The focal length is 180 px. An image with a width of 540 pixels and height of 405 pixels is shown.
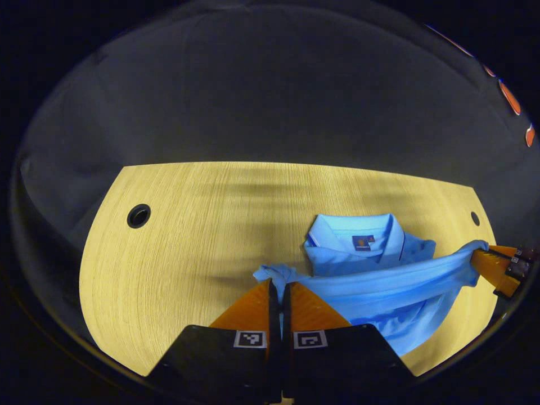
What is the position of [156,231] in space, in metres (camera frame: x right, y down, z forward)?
(-0.213, 0.059, 0.286)

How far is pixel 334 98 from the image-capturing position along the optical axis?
0.738 ft

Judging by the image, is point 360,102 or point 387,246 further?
point 387,246

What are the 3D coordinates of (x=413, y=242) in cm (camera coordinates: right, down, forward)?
(27.8, 8.7, 26.0)

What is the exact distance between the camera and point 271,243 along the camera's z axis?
28.3cm

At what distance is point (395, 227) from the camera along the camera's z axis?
0.923 ft

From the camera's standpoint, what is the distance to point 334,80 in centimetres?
19.3

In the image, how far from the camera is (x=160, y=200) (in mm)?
326

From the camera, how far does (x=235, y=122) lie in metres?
0.285

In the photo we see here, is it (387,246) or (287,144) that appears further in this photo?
(287,144)

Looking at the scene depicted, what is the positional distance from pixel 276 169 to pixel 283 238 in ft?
0.584

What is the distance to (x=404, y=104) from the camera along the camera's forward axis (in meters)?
0.200

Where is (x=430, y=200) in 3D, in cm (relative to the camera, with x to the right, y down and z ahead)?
(43.4, -1.0, 34.4)

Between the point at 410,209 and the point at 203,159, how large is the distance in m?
0.493

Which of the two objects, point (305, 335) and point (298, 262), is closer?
point (305, 335)

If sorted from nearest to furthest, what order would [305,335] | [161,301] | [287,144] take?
[305,335] → [161,301] → [287,144]

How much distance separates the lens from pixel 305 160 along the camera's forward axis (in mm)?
370

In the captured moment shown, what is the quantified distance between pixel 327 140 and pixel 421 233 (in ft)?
1.015

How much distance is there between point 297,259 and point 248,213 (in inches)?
4.86

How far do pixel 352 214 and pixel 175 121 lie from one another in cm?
39.2

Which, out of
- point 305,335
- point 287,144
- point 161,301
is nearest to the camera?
point 305,335

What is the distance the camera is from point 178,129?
0.291 m

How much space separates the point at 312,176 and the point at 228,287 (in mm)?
292
